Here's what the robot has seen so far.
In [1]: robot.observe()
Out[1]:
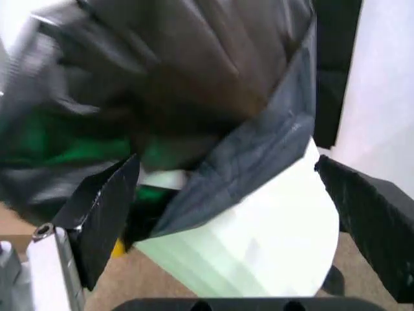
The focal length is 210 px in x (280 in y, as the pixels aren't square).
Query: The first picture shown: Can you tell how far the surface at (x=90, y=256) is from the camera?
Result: Looks like 8 centimeters.
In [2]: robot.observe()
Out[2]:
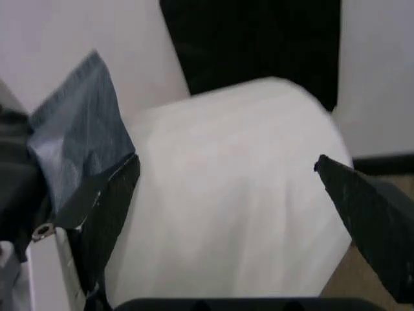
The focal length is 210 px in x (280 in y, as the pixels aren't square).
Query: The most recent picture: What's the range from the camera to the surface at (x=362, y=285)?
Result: Its depth is about 42 centimeters.
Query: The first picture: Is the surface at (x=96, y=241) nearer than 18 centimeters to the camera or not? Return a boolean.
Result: True
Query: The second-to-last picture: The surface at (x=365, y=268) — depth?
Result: 48 centimeters.
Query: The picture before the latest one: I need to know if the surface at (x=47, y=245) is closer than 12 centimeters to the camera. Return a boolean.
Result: True
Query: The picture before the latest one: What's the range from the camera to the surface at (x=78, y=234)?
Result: 7 centimeters or so.
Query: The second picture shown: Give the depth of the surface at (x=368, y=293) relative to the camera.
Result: It's roughly 41 centimeters from the lens.
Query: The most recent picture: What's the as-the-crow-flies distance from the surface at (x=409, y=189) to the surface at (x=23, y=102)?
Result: It's about 113 centimeters.
